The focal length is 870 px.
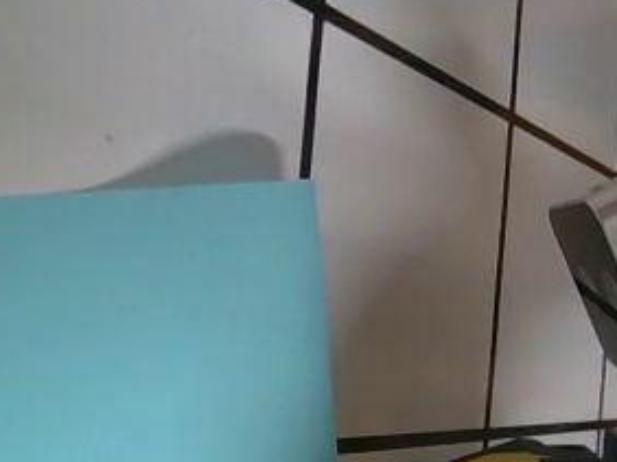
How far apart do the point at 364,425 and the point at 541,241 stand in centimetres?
11.5

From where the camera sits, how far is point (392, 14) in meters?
0.225

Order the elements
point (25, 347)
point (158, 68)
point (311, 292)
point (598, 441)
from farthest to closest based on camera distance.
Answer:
1. point (598, 441)
2. point (311, 292)
3. point (158, 68)
4. point (25, 347)

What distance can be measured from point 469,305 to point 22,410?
0.152 m

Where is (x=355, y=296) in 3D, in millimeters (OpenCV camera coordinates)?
(11, 16, 212)

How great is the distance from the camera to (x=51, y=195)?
0.144 m

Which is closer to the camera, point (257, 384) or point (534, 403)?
point (257, 384)

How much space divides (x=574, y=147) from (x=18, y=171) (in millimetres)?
231

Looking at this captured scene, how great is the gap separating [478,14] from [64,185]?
156mm

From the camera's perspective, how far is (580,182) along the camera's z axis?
32.4cm

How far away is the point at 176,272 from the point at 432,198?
0.322 ft

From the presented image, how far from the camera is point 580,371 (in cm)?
32.7

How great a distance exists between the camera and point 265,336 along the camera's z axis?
182 millimetres

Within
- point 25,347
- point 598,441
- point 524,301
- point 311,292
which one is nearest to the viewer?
point 25,347

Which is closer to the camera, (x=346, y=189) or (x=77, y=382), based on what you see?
(x=77, y=382)

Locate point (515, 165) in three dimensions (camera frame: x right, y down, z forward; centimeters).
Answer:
(6.6, -2.1, 28.1)

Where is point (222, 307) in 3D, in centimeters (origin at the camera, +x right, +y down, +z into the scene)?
(-1.7, 1.6, 17.3)

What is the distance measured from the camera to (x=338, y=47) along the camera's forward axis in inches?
8.16

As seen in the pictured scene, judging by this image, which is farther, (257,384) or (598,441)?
(598,441)

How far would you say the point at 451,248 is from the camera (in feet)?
0.816

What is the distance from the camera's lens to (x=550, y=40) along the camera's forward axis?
30.3 cm

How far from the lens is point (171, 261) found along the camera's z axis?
0.537 ft

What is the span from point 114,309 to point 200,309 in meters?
0.020
